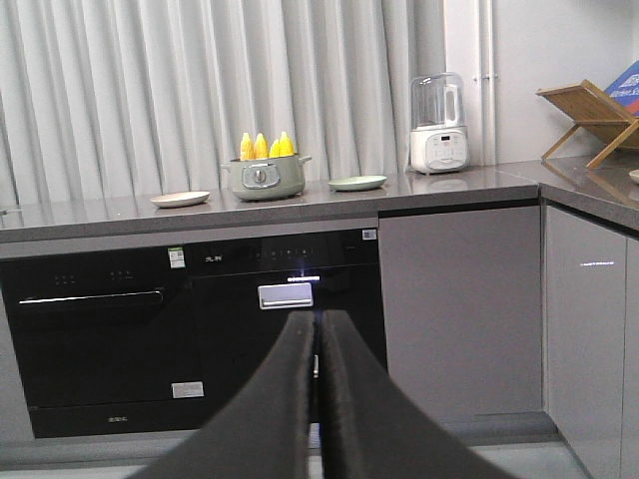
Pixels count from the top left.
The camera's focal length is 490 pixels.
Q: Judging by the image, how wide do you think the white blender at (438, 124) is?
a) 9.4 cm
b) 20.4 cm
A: b)
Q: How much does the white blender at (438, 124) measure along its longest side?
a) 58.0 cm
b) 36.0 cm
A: b)
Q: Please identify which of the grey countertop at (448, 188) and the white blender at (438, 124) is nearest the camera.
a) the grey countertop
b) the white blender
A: a)
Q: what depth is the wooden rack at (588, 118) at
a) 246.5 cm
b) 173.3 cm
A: b)
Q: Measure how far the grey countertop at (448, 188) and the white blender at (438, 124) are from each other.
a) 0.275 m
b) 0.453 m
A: b)
